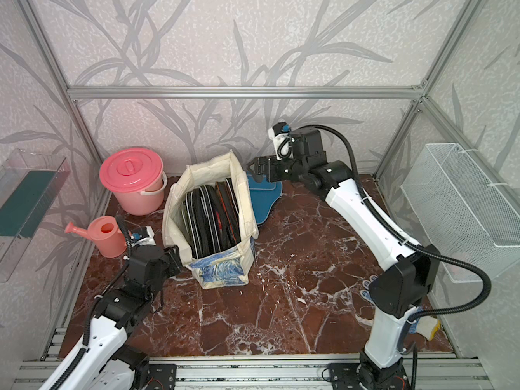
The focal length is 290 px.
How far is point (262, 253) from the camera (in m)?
0.996
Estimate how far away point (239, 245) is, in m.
0.732
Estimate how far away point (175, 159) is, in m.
1.203
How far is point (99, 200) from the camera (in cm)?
121.3
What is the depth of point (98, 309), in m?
0.536
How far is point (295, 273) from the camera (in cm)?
94.9
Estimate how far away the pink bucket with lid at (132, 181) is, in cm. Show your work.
Physical size ~ 24.6 cm
Edge pixels: (132, 148), (132, 214)
Size in pixels = 214 - 148 = 66 px
Depth = focal length * physical size / size in pixels = 290 * 24.6 / 66 = 108.1 cm
